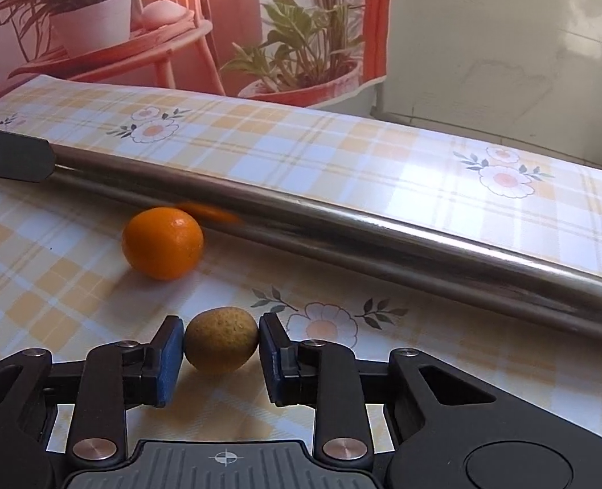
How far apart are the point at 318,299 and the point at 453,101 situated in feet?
3.833

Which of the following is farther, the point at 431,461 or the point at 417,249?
the point at 417,249

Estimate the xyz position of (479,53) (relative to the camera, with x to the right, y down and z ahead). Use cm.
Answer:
(52.8, -52.1, 104.7)

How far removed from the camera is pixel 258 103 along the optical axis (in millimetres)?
361

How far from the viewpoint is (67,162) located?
249 millimetres

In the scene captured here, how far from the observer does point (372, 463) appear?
0.058 m

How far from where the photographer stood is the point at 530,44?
3.173 feet

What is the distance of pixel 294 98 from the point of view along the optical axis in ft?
3.011

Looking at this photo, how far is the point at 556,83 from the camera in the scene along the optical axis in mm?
1006

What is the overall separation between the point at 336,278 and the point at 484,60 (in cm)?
113.2

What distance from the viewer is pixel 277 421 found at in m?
0.152

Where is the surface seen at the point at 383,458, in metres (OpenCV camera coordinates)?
(0.014, 0.033, 0.060)

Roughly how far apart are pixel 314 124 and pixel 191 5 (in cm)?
52.1

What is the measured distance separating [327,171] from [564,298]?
0.534ft

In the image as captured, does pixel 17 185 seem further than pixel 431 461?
Yes

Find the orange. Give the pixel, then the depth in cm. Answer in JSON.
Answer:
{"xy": [162, 243], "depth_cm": 18.8}

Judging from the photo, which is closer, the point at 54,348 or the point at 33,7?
the point at 54,348

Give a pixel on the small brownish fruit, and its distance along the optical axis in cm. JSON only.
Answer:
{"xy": [221, 341], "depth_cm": 13.6}

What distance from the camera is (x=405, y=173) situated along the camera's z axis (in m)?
0.263
